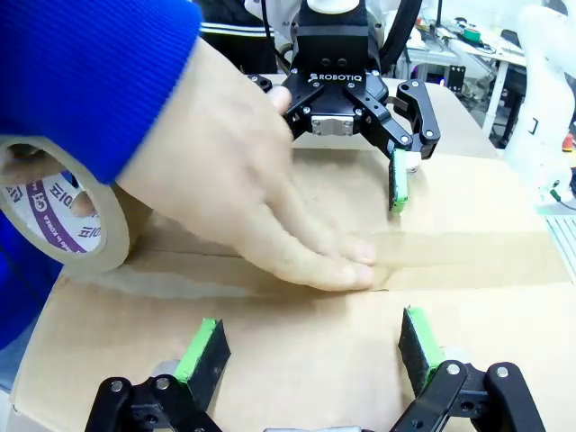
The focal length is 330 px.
i need the depth for the surface at [115, 405]
Say it as you would aloud.

seven centimetres

Estimate, in the real 3D scene, the distance from the surface at [115, 405] to the surface at [371, 354]. Say it as you would aloud.

eleven centimetres

Which of the surface at [327, 358] and the surface at [450, 256] is at the greater distance from the camera?

the surface at [450, 256]

Would you say the surface at [445, 397] lies more than 5 centimetres from where the camera is?

yes

Depth estimate for the surface at [371, 354], please. Say it as you would aloud.

fourteen centimetres

Need the closer of the surface at [430, 244] and the surface at [123, 329] to the camera.

the surface at [123, 329]

